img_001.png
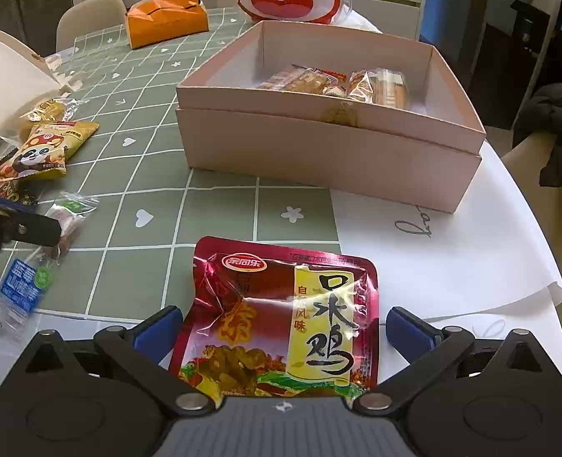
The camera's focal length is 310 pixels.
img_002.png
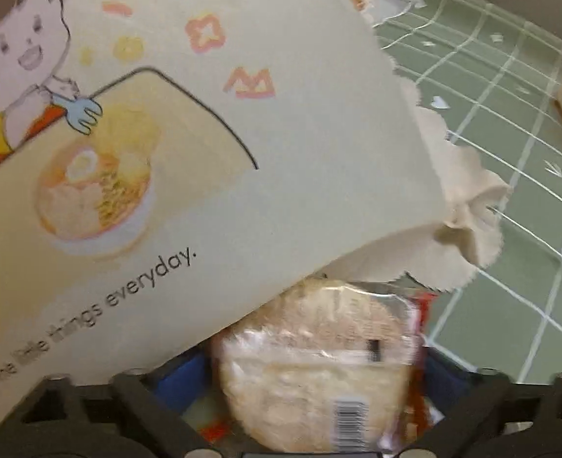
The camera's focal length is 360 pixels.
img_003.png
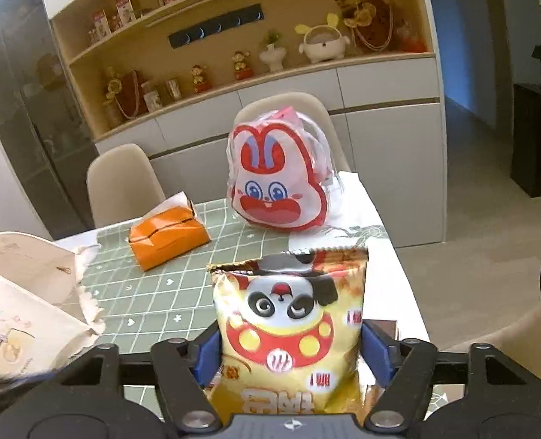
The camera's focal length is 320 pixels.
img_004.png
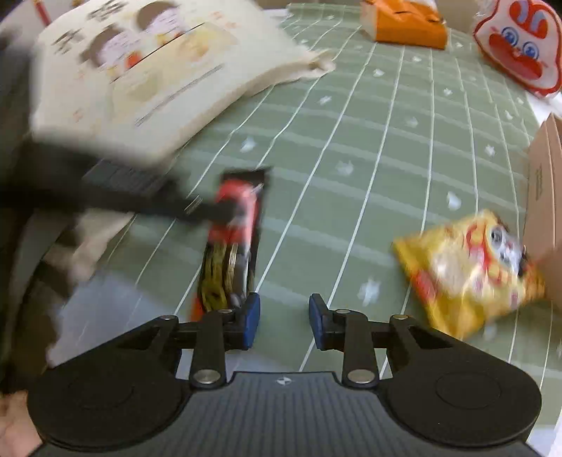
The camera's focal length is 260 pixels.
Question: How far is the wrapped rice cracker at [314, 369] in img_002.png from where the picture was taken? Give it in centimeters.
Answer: 11.3 cm

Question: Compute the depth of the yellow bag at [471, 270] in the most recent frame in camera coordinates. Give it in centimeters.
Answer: 13.5 cm

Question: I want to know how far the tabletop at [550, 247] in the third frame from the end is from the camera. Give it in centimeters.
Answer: 17.0 cm

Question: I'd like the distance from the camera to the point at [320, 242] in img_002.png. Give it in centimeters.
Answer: 13.9 cm

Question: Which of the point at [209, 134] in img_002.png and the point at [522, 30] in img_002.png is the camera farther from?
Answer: the point at [522, 30] in img_002.png

